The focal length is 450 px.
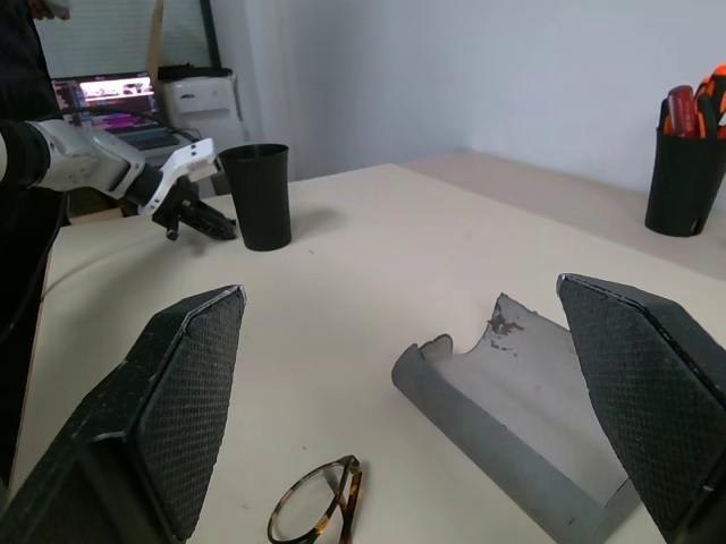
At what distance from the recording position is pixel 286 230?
554 millimetres

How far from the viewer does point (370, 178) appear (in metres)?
0.811

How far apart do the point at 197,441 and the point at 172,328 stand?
19 millimetres

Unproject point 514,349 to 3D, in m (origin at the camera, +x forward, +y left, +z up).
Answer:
(0.337, -0.118, -0.058)

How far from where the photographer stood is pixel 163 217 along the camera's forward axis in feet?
1.737

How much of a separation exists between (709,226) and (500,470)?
502mm

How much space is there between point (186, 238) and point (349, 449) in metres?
0.414

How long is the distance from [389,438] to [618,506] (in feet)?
0.420

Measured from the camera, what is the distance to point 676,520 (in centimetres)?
6.4

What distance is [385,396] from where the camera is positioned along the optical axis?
318 mm

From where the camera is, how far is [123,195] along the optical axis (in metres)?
0.508

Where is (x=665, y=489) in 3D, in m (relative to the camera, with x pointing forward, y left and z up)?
(0.066, -0.046, -0.032)

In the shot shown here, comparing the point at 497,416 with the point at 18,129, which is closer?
the point at 497,416

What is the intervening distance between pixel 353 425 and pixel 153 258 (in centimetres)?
36.7

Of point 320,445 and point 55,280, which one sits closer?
point 320,445

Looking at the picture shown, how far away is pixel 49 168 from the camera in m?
0.423

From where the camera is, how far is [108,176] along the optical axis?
1.591ft

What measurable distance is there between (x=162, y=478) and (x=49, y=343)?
0.425 metres

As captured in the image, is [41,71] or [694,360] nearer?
[694,360]

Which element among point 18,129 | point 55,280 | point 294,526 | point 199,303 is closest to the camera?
point 199,303

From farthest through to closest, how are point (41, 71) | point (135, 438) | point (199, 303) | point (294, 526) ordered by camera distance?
point (41, 71) → point (294, 526) → point (199, 303) → point (135, 438)

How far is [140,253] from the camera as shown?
558 millimetres

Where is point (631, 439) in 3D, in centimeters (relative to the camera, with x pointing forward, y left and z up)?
(7.4, -4.6, -2.8)
